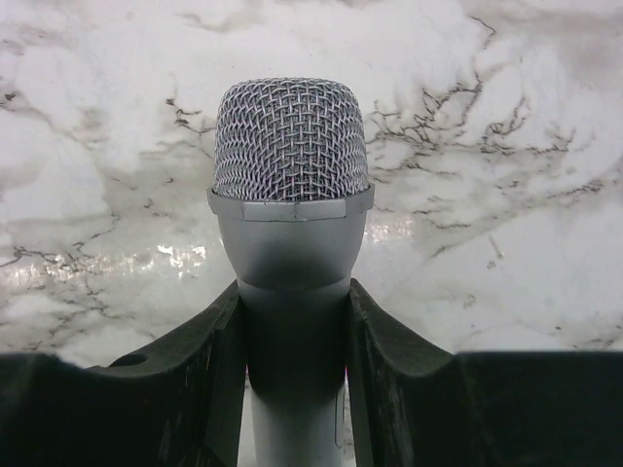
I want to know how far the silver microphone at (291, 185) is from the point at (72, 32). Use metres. 0.137
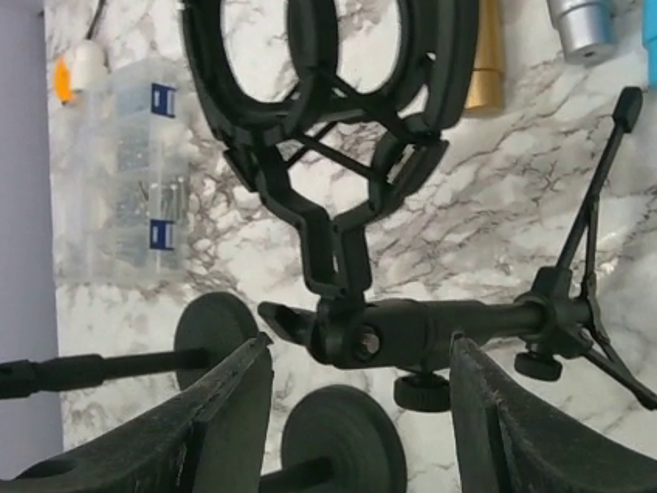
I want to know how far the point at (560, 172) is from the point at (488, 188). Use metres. 0.045
